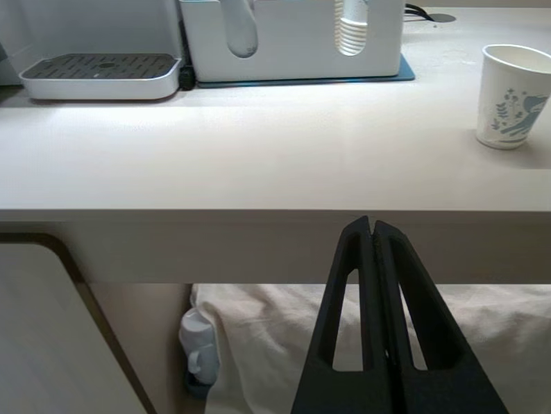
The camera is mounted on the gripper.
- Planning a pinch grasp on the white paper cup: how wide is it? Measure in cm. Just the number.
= 6.6
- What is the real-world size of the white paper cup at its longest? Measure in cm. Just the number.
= 10.1
